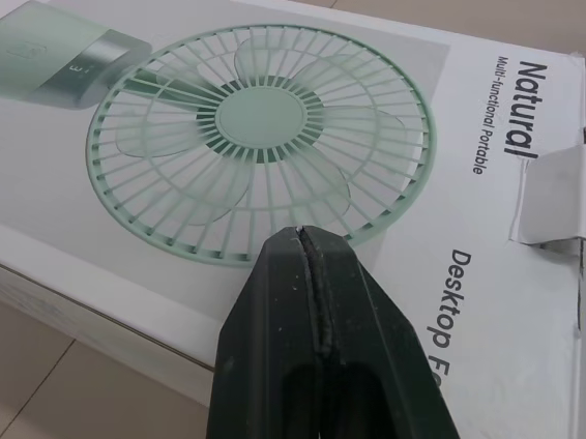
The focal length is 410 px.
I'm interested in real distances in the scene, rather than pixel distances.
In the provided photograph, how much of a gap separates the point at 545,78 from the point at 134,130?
142 mm

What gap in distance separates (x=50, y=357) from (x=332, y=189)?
0.145 meters

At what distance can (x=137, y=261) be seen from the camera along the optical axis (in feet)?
0.338

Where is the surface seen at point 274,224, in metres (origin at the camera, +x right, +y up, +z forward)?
(-0.005, -0.001, 0.108)

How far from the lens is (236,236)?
0.349ft

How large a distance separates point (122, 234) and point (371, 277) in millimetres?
67

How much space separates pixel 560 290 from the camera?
97 mm

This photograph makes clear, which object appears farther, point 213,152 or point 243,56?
point 243,56

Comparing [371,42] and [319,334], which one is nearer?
[319,334]

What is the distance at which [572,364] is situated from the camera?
8.7 cm

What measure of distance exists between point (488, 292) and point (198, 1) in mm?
166

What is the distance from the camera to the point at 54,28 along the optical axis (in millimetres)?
164

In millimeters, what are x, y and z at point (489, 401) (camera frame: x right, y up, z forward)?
(39, -36, 83)

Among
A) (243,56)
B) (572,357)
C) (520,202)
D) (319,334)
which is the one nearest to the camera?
(319,334)

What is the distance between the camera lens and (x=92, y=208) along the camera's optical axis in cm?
11.3

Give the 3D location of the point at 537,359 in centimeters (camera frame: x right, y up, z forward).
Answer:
(5.2, -3.0, 8.7)

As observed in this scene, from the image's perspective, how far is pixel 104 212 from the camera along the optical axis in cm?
11.2

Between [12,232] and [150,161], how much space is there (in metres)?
0.042

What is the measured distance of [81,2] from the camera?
176 mm

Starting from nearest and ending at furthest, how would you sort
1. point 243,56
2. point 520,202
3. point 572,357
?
point 572,357, point 520,202, point 243,56

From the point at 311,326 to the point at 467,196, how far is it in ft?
0.231

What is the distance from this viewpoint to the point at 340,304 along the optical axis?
0.069 m

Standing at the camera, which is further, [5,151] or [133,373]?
[133,373]
